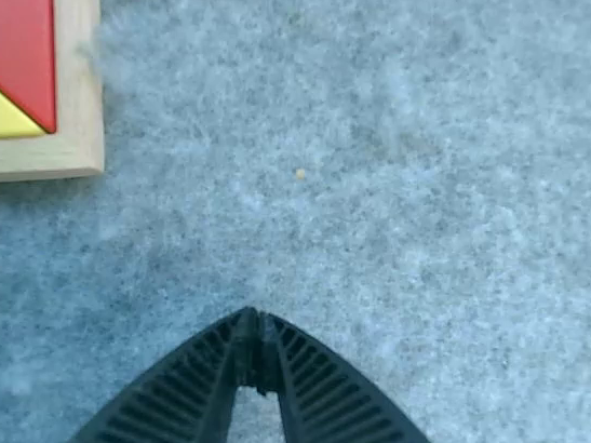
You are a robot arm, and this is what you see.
depth to the surface at (x=171, y=372) (centimetres): 9.8
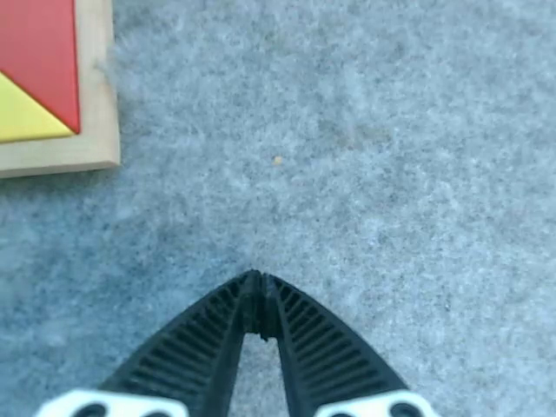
depth to the surface at (x=287, y=166) (centimetres): 13.9
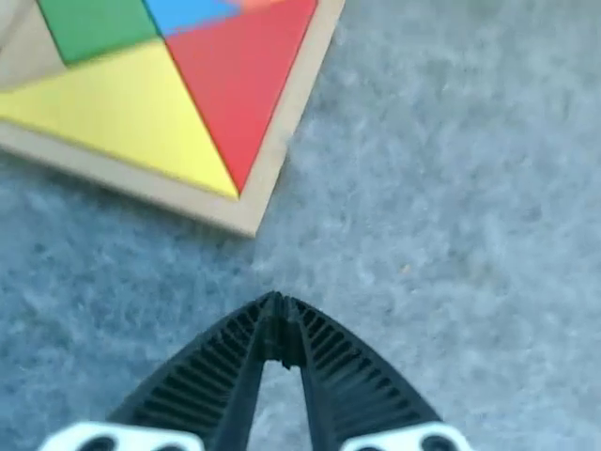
depth to the surface at (x=53, y=376) (centimetres): 13.5
